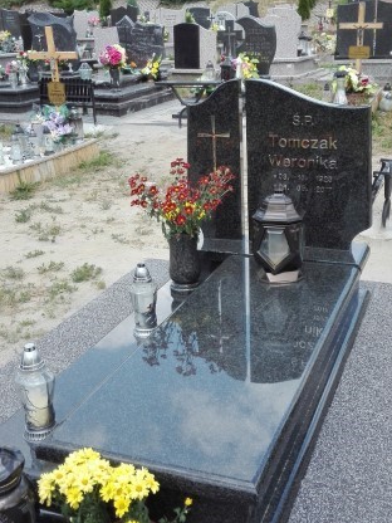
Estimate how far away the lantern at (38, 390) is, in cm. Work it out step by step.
Edges: (29, 342), (46, 434)
True size ~ 28.6 cm
Size in pixels = sqrt((46 - 29)**2 + (434 - 342)**2) = 94 px
Focal length ~ 580 px
Distance from the camera = focal length * true size / size in pixels = 580 * 28.6 / 94 = 176.5 cm
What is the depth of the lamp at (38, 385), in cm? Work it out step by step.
Edges: (28, 343), (44, 435)
True size ~ 28.8 cm
Size in pixels = sqrt((44 - 28)**2 + (435 - 343)**2) = 93 px
Distance from the camera = focal length * true size / size in pixels = 580 * 28.8 / 93 = 179.6 cm
